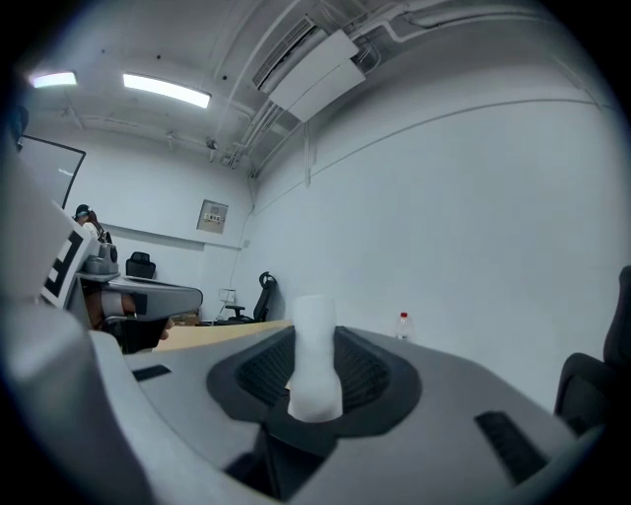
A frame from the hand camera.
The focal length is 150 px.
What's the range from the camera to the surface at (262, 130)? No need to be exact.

1.80 m

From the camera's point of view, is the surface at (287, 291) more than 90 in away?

No

